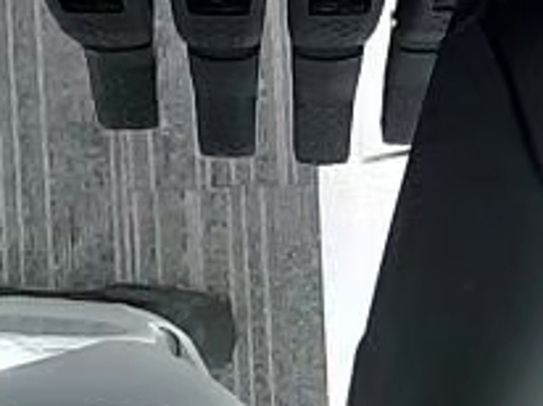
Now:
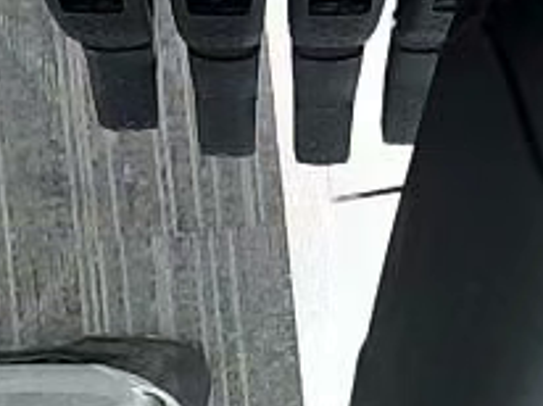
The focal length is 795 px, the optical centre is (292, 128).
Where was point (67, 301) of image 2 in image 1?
[101, 248]
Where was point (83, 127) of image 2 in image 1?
hidden
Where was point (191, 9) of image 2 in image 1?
on the gripper
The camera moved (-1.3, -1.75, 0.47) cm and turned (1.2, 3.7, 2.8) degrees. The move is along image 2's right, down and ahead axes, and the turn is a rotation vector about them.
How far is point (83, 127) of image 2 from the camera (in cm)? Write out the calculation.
Same point in image 1: hidden, so can't triangulate
Depth ≈ 60.2 cm
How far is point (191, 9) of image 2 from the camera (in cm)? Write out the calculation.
Same point in image 1: it moves with the camera, so can't triangulate
Depth ≈ 14.0 cm
